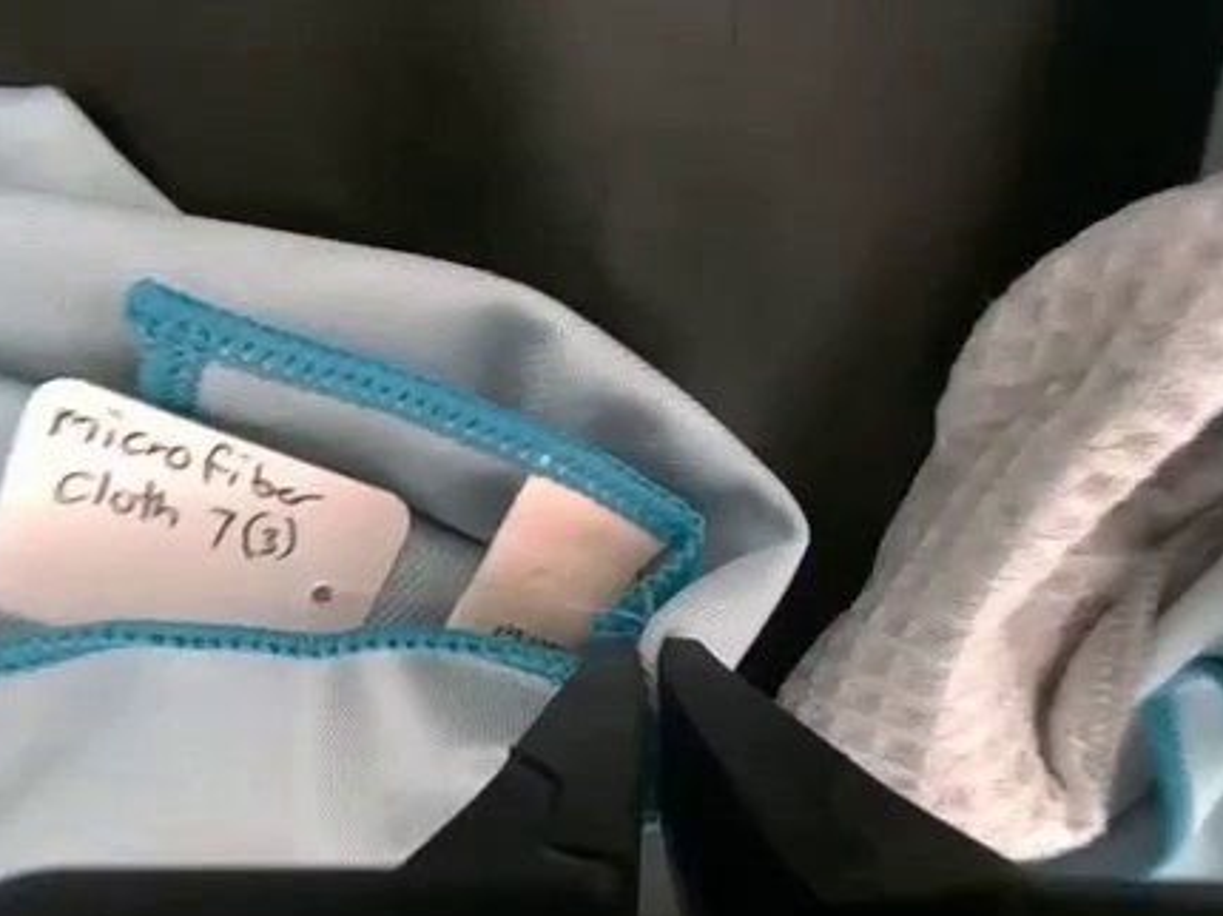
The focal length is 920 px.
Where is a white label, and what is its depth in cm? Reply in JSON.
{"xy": [163, 522], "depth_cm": 11.8}
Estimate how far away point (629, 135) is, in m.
0.13
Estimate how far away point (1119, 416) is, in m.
0.12
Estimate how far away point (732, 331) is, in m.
0.15
